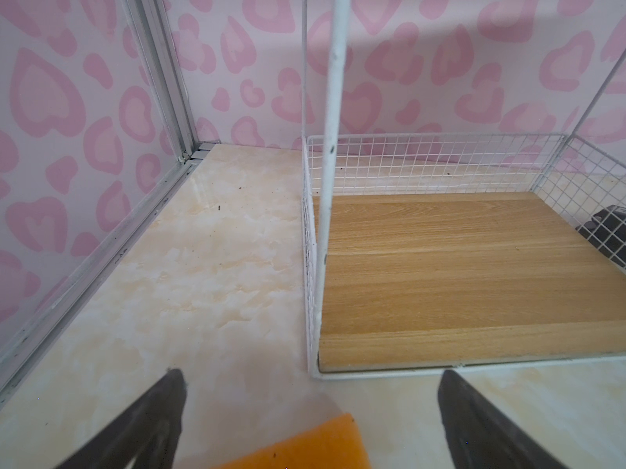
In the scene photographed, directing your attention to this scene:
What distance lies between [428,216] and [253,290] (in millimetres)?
195

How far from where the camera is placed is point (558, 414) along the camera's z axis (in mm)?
178

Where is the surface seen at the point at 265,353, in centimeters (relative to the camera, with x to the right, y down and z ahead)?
(-3.7, 8.5, 20.0)

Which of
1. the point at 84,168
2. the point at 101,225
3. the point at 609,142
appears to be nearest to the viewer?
the point at 84,168

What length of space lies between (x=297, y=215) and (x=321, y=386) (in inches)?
6.98

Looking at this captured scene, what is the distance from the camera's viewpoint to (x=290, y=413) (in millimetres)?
174

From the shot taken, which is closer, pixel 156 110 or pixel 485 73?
pixel 485 73

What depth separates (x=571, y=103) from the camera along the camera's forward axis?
377 mm

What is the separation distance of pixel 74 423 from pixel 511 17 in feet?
1.850

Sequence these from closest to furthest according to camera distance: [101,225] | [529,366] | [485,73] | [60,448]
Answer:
[60,448]
[529,366]
[101,225]
[485,73]

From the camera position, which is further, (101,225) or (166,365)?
(101,225)

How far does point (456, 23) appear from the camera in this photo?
0.336 metres

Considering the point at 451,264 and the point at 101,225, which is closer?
the point at 451,264

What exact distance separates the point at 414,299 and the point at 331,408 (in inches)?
3.90

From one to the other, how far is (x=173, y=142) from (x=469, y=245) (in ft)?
1.514

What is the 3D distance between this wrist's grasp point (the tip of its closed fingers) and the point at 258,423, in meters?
0.104

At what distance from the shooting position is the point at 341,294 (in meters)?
0.217

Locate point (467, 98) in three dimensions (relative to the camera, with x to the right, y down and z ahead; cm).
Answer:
(22.6, -18.7, 38.7)

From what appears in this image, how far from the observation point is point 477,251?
0.250m

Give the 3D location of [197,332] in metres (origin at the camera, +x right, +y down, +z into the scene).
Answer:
(-0.094, 0.074, 0.211)

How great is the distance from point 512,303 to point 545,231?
0.111 m

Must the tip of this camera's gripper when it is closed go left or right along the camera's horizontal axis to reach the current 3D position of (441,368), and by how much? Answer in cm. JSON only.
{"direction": "right", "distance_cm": 9.6}

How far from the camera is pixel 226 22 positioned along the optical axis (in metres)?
0.362

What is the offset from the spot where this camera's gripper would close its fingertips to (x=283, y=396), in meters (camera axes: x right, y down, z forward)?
(-0.019, 0.054, 0.086)

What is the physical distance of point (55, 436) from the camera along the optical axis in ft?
0.530

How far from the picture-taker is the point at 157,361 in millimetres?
194

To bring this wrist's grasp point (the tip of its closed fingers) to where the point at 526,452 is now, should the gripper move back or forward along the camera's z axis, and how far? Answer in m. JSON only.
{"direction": "back", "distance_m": 0.034}
